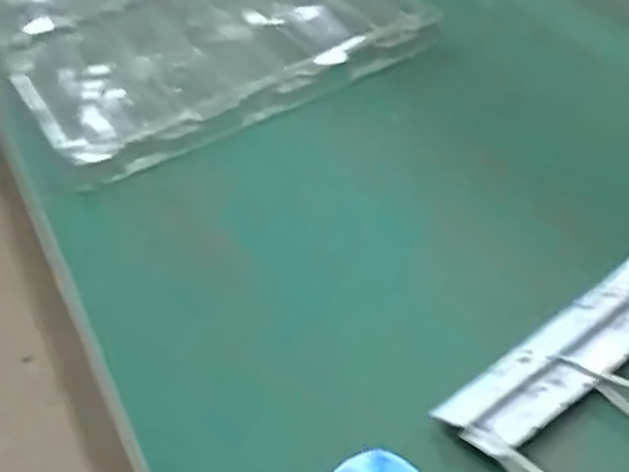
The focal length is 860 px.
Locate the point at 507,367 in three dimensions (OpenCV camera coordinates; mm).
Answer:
(98, 67, 425)

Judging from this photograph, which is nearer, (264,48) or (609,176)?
(609,176)

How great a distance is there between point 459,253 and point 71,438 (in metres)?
0.969

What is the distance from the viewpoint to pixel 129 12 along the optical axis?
31.83 inches

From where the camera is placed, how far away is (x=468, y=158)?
25.16 inches

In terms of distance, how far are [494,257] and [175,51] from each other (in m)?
0.329

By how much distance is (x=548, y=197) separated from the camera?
0.646m

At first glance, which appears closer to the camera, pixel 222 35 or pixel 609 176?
pixel 609 176

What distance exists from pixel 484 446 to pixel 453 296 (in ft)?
0.838

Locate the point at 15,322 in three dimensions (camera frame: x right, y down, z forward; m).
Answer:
(-0.512, 0.155, 1.515)

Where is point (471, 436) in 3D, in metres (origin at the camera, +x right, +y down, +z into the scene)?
(0.074, 0.094, 0.391)

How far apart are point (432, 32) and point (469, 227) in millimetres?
160

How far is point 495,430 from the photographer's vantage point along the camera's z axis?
1.293ft

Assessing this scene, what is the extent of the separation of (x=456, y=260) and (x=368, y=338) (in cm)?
8.8

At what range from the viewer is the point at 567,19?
680 mm

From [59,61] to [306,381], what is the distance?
0.361 meters

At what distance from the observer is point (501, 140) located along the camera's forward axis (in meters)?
0.645

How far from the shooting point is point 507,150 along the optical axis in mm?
644

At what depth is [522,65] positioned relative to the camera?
662 mm

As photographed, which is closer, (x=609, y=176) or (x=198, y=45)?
(x=609, y=176)

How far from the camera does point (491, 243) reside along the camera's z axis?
640 mm
